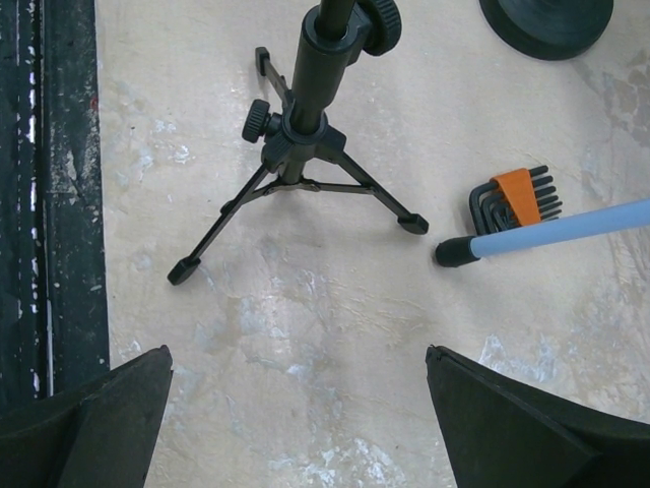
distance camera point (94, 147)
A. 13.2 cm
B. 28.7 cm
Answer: B
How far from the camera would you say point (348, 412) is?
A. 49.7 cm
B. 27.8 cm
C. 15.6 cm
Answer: B
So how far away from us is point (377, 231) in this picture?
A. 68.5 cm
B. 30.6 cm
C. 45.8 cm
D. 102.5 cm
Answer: B
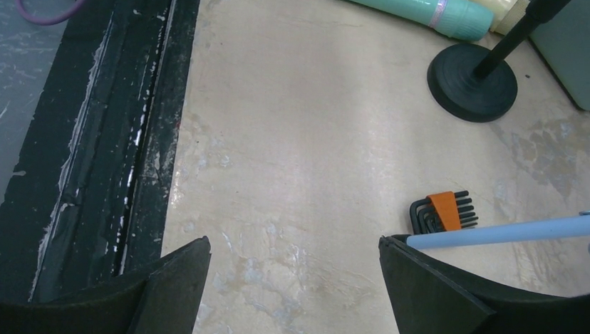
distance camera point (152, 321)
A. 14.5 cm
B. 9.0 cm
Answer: B
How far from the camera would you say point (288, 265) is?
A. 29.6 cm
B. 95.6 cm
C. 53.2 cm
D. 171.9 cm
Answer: A
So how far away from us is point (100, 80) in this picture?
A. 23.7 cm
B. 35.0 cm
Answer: B
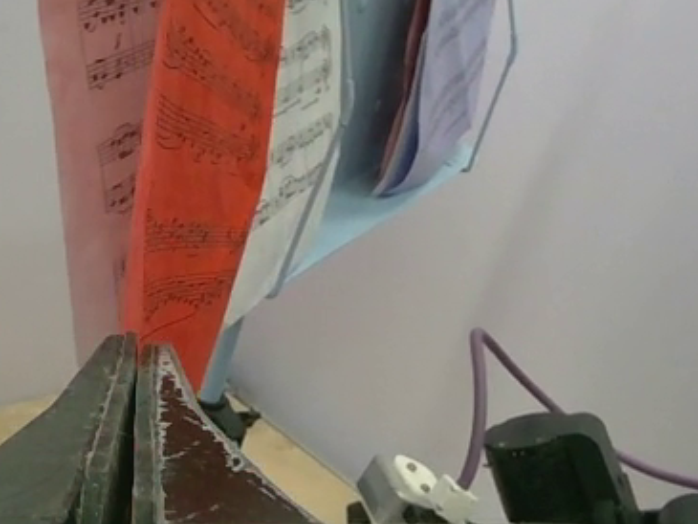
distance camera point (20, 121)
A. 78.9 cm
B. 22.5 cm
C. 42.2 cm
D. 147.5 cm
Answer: A
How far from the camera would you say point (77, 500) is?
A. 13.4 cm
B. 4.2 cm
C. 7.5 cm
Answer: C
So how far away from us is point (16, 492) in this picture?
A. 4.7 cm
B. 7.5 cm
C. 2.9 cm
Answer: B
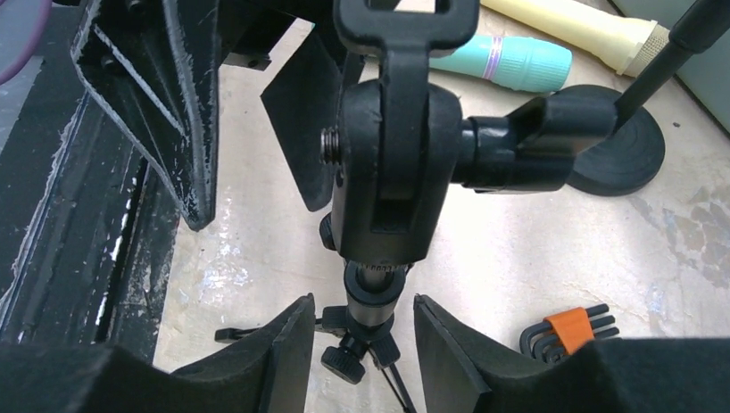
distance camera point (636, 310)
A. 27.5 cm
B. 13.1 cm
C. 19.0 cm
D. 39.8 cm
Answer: A
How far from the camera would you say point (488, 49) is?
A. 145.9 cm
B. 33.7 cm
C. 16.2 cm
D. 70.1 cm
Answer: B
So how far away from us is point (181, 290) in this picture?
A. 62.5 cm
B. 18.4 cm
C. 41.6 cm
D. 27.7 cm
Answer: D
